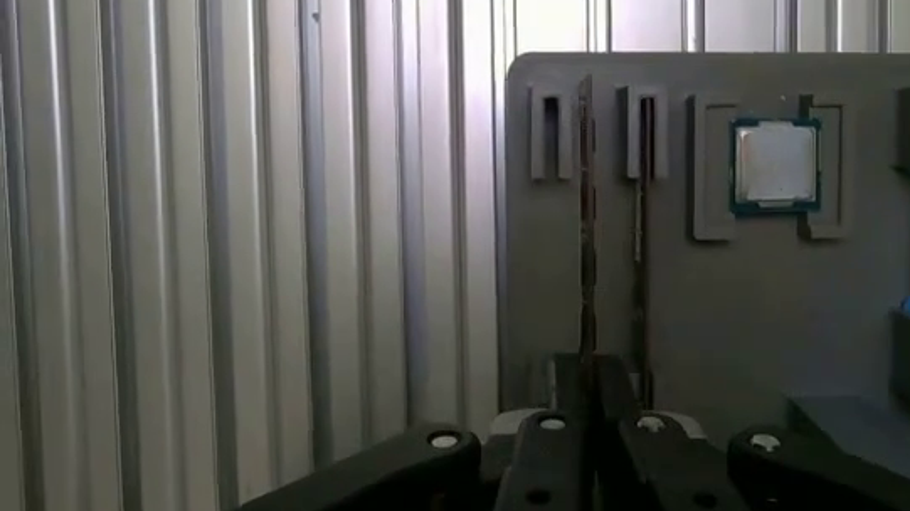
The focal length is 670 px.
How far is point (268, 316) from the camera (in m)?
0.275
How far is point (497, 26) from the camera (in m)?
0.272
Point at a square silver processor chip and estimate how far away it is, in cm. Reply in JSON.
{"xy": [776, 152], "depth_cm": 25.8}
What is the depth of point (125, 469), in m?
0.276
